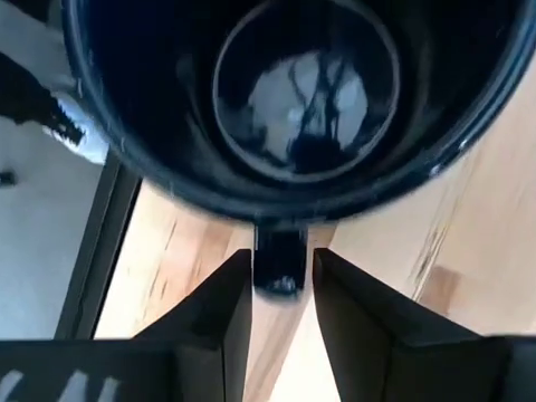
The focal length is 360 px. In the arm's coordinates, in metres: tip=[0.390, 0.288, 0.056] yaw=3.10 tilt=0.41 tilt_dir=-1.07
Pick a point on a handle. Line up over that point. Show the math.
Handle: pixel (281, 245)
Spot straight below the gripper: (286, 264)
Gap right in the image: about -0.001 m
Gap up in the image: about 0.006 m
Image right, in the arm's axes = (cos(yaw), sin(yaw)) = (cos(3.10), sin(3.10)) = (-0.999, 0.042)
Image up, in the arm's axes = (-sin(yaw), cos(yaw)) = (-0.042, -0.999)
Move = gap right * image right + gap up * image up = -0.001 * (-0.999, 0.042) + 0.006 * (-0.042, -0.999) = (0.001, -0.006) m
Target = tip + move = (0.390, 0.288) + (0.001, -0.006) = (0.391, 0.282) m
Distance to move = sqrt(0.001^2 + (-0.006)^2) = 0.006 m
Lined up already (within 0.02 m)? 0.006 < 0.02, so yes
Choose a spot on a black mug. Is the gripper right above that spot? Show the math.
Black mug: pixel (288, 107)
Spot straight below the gripper: (286, 264)
Gap right in the image: about -0.004 m
Gap up in the image: about 0.056 m
Image right, in the arm's axes = (cos(yaw), sin(yaw)) = (cos(3.10), sin(3.10)) = (-0.999, 0.042)
Image up, in the arm's axes = (-sin(yaw), cos(yaw)) = (-0.042, -0.999)
Move = gap right * image right + gap up * image up = -0.004 * (-0.999, 0.042) + 0.056 * (-0.042, -0.999) = (0.002, -0.056) m
Target = tip + move = (0.390, 0.288) + (0.002, -0.056) = (0.392, 0.232) m
Distance to move = sqrt(0.002^2 + (-0.056)^2) = 0.056 m
Lined up (within 0.02 m)? 0.056 >= 0.02, so no
